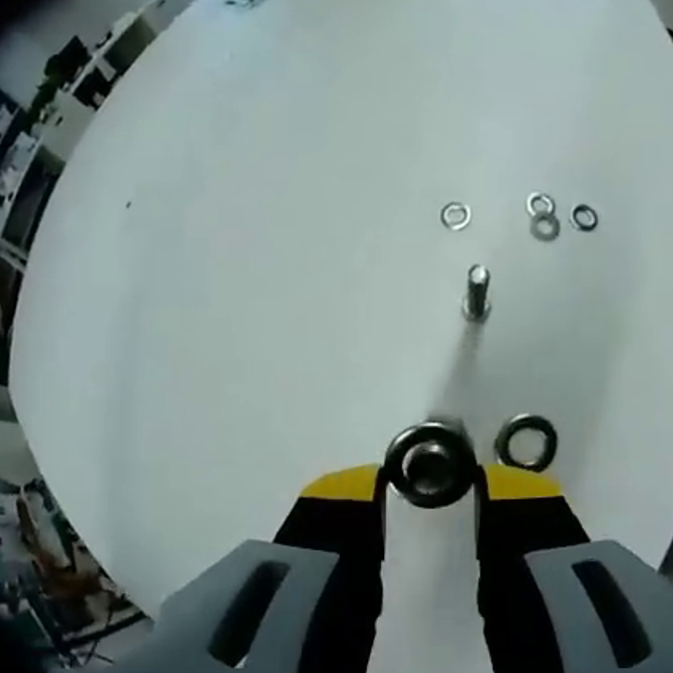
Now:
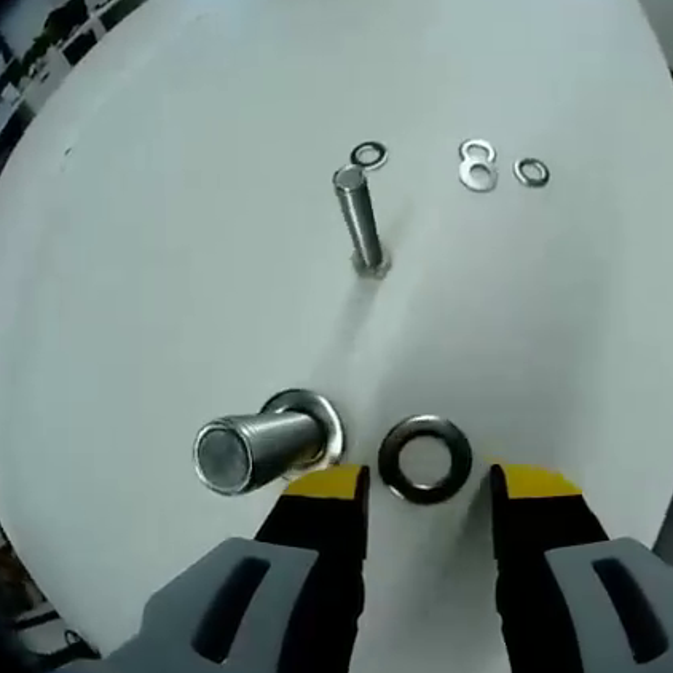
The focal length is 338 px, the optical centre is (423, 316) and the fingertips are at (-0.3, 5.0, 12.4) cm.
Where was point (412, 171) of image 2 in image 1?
[492, 226]
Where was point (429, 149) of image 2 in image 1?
[502, 205]
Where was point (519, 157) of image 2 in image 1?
[572, 205]
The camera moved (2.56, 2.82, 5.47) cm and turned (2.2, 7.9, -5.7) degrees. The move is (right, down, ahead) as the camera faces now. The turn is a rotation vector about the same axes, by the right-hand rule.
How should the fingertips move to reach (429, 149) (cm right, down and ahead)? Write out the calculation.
In image 1: (502, 205)
Lens distortion: too large to triangulate
Depth by eye ~ 16.4 cm
Right of the camera ~ 0.3 cm
Down from the camera ~ -8.9 cm
From the fingertips = (right, down, depth) - fingertips = (0.3, -8.9, 16.4) - (-0.3, 5.0, 12.4) = (0.6, -13.9, 4.0) cm
Between the fingers? no
